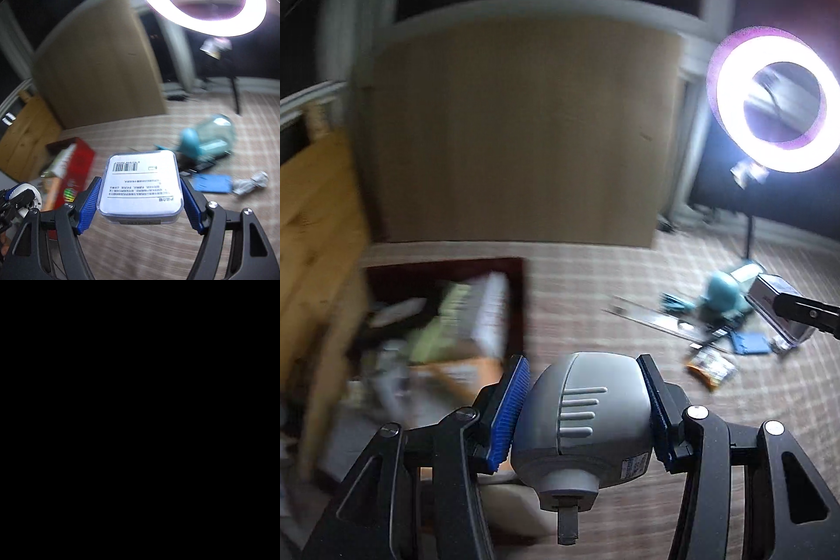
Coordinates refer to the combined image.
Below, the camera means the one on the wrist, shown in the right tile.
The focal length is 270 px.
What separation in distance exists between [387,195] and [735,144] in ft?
2.339

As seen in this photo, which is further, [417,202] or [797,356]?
[417,202]

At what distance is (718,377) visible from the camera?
299mm

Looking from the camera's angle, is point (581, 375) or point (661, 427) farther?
point (581, 375)

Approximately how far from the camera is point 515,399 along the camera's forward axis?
97 mm

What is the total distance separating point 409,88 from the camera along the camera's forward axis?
0.327 m

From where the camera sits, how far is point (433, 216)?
1.528 ft

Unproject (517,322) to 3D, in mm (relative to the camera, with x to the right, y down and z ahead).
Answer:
(-49, 47, 303)

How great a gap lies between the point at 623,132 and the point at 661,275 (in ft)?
0.813

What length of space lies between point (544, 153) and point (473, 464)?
1.399ft

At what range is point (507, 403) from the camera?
8.8 centimetres

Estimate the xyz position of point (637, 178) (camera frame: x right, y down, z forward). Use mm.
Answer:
(128, -171, 419)

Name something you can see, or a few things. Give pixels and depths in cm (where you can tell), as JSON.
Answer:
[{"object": "open red box", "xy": [518, 300], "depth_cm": 31.9}, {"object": "bright ring light", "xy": [778, 99]}, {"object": "white plug-in charger", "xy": [586, 428], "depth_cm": 7.9}, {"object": "snack packet", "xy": [711, 368], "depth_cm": 31.2}, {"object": "tall brown panel", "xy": [516, 161], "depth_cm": 41.1}, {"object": "wooden crate", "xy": [292, 264]}]

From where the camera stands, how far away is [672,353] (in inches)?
13.09

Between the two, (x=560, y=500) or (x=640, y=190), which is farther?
(x=640, y=190)

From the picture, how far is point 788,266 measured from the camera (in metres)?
0.480

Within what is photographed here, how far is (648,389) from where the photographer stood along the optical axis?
92 mm

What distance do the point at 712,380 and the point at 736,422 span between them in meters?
0.071
